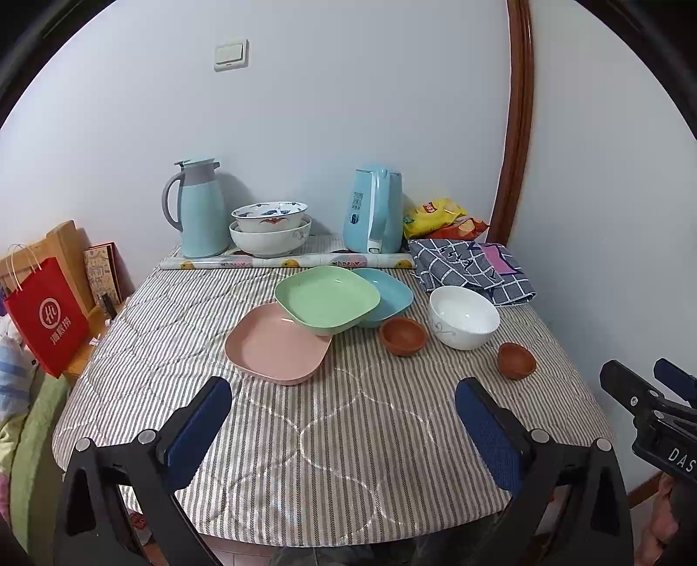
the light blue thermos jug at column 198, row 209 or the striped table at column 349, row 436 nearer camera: the striped table
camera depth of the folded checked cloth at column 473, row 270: 53.8 cm
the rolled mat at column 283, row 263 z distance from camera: 55.7 cm
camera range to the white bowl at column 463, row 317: 43.1 cm
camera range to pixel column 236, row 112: 51.2 cm
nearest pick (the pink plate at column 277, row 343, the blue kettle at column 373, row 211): the pink plate
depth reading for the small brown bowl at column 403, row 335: 40.6 cm
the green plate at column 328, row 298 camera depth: 43.1 cm
